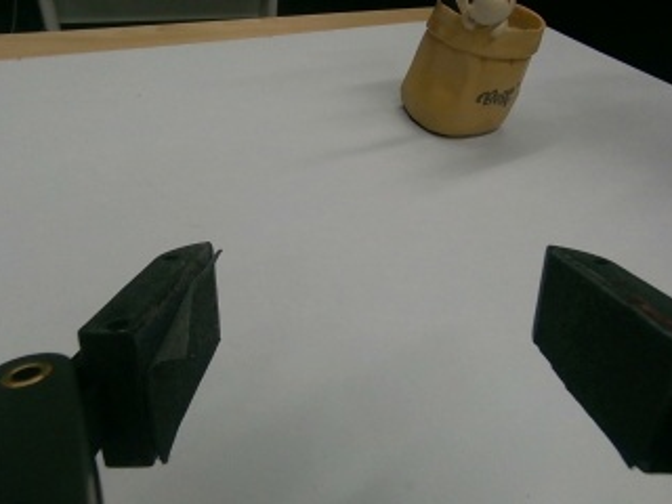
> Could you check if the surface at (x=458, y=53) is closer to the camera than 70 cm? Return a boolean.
True
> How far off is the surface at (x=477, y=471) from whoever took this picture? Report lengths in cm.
Maybe 16.2 cm.
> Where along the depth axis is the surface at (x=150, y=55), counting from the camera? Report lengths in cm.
The depth is 35.6 cm.
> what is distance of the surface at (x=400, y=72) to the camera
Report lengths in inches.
Estimated at 16.2 in.
